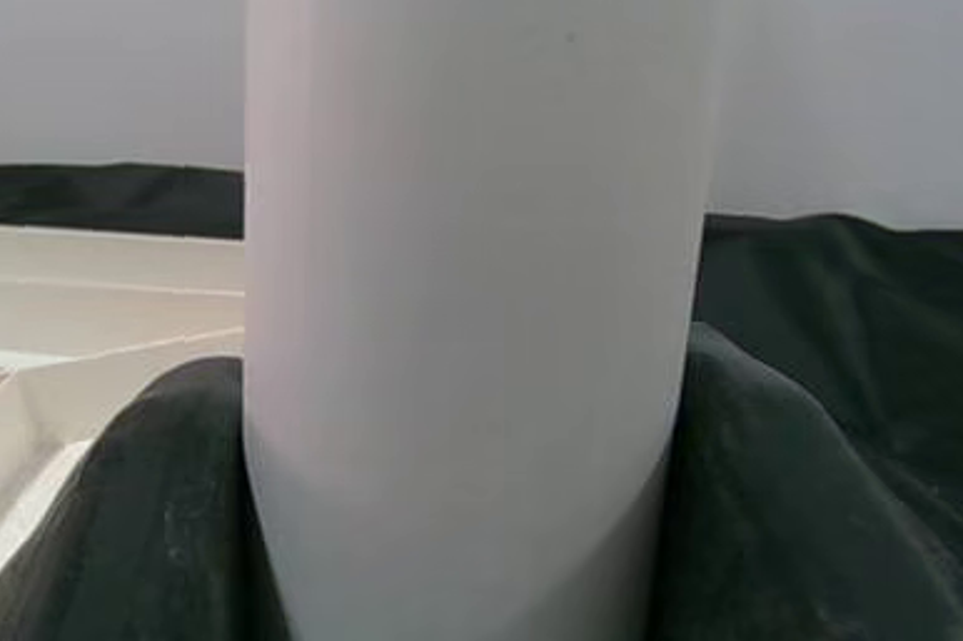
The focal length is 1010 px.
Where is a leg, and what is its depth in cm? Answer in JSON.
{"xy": [482, 205], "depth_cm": 6.2}
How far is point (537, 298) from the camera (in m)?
0.063
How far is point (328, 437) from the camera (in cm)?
6.7
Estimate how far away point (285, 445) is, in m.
0.070
